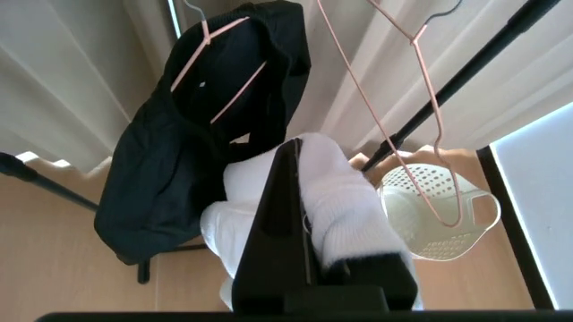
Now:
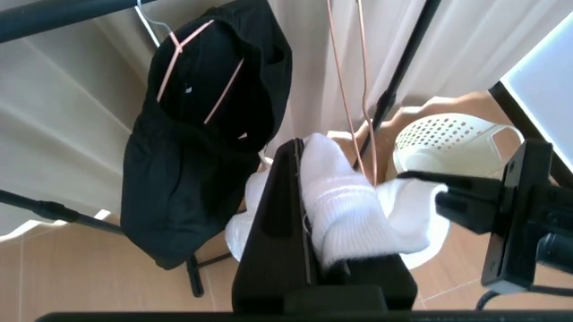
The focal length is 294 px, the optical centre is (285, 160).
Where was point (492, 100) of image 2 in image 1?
[477, 162]
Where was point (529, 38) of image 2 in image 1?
[527, 117]
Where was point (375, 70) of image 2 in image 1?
[382, 106]
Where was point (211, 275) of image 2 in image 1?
[163, 261]
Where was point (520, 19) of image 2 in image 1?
[526, 98]
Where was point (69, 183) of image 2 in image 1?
[36, 134]
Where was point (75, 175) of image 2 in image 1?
[46, 127]
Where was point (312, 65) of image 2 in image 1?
[324, 85]
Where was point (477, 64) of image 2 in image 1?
[475, 127]
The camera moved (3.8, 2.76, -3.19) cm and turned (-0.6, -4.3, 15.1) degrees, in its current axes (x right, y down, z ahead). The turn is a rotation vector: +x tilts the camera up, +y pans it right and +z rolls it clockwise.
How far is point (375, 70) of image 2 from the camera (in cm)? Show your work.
Match in image 1: (382, 106)
Lens distortion: small
Without the rotation = (382, 106) rotated by (0.6, 4.3, -15.1) degrees = (389, 74)
Disparity in x = 389 - 375 = 14 px
Pixels from centre = 389 - 285 = 104 px
Depth = (focal length × move right - pixels from centre × move ahead) / disparity = (294 × 3.8 - 104 × (-3.19)) / 14 = (1117.2 - (-331.76)) / 14 = 1448.96 / 14 = 103.5 cm
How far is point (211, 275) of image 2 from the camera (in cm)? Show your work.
Match in image 1: (163, 261)
Lens distortion: small
Without the rotation = (163, 261) rotated by (0.6, 4.3, -15.1) degrees = (217, 280)
Disparity in x = 217 - 211 = 6 px, too small to triangulate
Depth ≈ 134.0 cm
